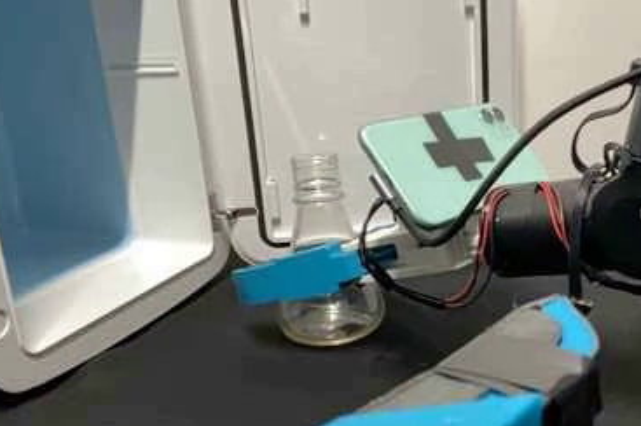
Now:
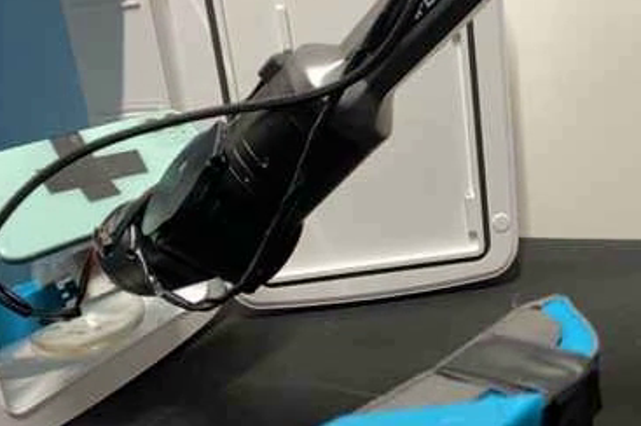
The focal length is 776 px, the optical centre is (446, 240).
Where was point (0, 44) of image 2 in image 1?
out of view
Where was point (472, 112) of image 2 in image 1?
[480, 85]
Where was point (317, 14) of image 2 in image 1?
out of view
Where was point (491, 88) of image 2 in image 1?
[500, 61]
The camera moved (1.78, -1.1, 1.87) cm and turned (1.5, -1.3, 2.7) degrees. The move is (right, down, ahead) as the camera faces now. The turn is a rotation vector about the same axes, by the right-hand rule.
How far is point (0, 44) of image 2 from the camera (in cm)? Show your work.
In image 1: out of view, so can't triangulate
Depth by eye ≈ 65.9 cm
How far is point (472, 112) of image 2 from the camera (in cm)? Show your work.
In image 1: (480, 85)
Lens distortion: small
Corrected for the turn = (480, 85) rotated by (-1.5, 1.3, -2.7) degrees = (491, 104)
Disparity in x = 491 - 472 = 19 px
Pixels from centre = 491 - 446 = 45 px
Depth = (focal length · move right - pixels from centre · move ahead) / disparity = (776 · 1.78 - 45 · 1.87) / 19 = (1381.28 - 84.15) / 19 = 1297.13 / 19 = 68.3 cm
